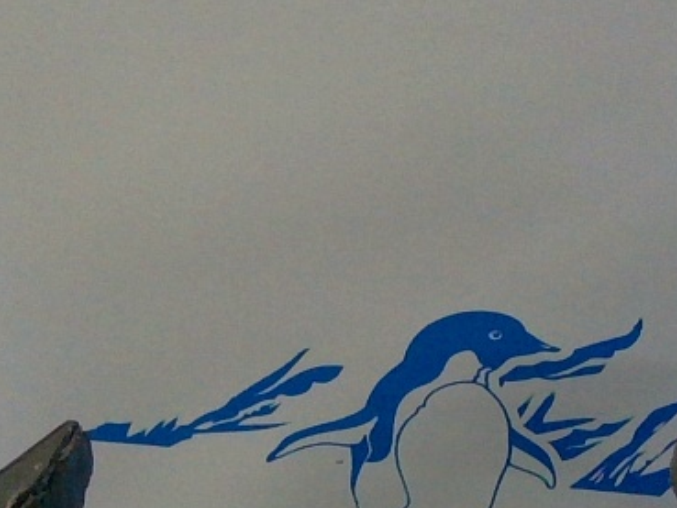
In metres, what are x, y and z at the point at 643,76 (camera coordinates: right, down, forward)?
(0.082, -0.048, 0.203)

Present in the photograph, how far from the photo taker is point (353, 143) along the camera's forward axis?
21.8cm

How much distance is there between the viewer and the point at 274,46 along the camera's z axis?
0.209 meters

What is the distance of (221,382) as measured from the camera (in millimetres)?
260

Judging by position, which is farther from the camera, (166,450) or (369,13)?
(166,450)

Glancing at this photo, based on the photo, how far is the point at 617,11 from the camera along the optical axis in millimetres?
197

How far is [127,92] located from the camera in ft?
0.715

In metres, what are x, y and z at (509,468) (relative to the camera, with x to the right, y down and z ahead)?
(0.062, 0.078, 0.263)

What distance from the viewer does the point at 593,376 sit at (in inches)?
9.64

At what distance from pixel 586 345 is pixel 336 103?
11.3 centimetres

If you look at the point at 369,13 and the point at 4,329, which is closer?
the point at 369,13

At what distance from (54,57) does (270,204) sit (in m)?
0.077

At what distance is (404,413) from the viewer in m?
0.258

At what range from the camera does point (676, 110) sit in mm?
207

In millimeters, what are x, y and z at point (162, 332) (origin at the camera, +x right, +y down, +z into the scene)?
(-62, 28, 254)

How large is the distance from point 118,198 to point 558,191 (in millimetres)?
136

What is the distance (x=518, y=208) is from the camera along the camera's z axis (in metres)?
0.222

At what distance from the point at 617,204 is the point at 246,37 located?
0.118 metres

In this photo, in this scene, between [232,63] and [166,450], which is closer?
[232,63]

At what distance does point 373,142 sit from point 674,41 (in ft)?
0.276

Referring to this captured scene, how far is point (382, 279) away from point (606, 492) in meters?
0.118
